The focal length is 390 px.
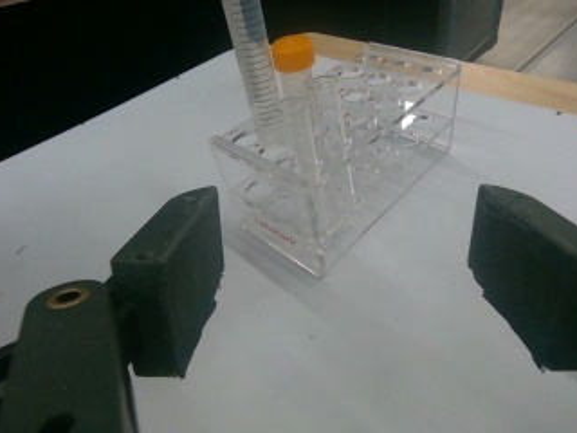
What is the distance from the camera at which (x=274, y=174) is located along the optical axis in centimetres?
20.1

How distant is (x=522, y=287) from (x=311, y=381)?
5.40 inches

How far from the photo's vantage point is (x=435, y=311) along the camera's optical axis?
0.207m

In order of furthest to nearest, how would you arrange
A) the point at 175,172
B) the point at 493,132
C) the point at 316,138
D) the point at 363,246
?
the point at 175,172
the point at 493,132
the point at 363,246
the point at 316,138

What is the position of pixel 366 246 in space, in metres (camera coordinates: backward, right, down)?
(-0.248, 0.051, 0.019)

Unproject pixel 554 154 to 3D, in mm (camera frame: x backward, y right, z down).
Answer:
(-278, 200, -47)

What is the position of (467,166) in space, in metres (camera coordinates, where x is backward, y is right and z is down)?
(-0.284, 0.135, -0.037)

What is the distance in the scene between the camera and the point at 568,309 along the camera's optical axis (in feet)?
0.225

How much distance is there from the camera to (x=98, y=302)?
0.068m

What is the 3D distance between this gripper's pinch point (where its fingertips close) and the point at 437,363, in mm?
113

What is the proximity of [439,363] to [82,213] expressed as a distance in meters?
0.284

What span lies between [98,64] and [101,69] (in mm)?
12

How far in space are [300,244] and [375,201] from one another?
0.241 feet

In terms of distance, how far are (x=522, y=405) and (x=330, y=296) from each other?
0.349 feet

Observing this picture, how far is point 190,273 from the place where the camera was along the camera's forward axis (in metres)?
0.082

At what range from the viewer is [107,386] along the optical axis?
0.052 metres

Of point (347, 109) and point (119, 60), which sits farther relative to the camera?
point (119, 60)

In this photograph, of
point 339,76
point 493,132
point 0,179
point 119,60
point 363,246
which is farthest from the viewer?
point 119,60

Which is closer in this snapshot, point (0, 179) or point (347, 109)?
point (347, 109)

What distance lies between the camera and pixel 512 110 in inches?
12.83

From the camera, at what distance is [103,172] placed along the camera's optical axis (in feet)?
1.193

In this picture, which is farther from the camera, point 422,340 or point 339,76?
point 339,76

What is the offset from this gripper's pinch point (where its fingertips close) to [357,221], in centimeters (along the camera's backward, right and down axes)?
(-14.8, 2.9, -0.5)

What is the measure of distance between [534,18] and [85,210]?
2.627 meters

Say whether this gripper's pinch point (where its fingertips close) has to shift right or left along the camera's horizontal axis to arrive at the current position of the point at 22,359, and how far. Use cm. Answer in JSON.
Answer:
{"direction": "left", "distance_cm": 5.4}

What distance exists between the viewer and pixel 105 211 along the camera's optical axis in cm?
32.1

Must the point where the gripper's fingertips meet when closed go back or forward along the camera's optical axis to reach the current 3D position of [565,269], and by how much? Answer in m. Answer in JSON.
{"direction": "back", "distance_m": 0.044}
